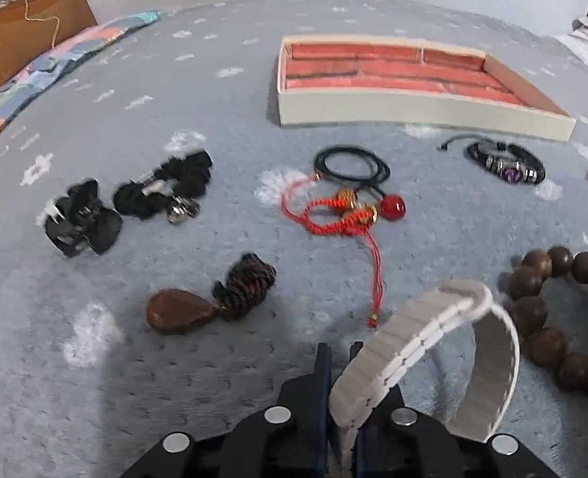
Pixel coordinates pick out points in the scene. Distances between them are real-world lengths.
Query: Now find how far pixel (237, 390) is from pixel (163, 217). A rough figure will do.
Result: approx 13 cm
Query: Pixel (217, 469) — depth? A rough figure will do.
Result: Roughly 6 cm.
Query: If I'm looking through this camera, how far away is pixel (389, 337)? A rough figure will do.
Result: About 8 cm from the camera.
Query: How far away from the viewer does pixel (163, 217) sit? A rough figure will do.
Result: Estimated at 20 cm.
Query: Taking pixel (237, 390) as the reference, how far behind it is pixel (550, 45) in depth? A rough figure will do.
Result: Pixel (550, 45) sits 74 cm further back.
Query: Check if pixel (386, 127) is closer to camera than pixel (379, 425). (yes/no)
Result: No.
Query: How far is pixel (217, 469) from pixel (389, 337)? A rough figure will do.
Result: The distance is about 5 cm.
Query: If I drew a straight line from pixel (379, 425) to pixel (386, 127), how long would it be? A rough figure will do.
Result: They're about 26 cm apart.
